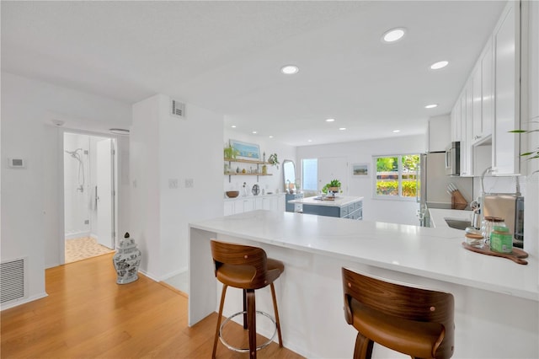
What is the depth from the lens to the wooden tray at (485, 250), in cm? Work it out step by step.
Edges: (461, 243), (527, 261)
Actual size across the line of sight ≈ 33.0 cm
Size in pixels = √((527 - 461)² + (261 - 243)²) = 68 px
Focal length ≈ 220 px
Depth = focal length · actual size / size in pixels = 220 · 33.0 / 68 = 106.8 cm
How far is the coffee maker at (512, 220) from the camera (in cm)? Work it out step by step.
Edges: (515, 193), (515, 246)
Actual size across the line of sight ≈ 33.4 cm
Size in pixels = 246 - 193 = 53 px
Depth = focal length · actual size / size in pixels = 220 · 33.4 / 53 = 138.6 cm
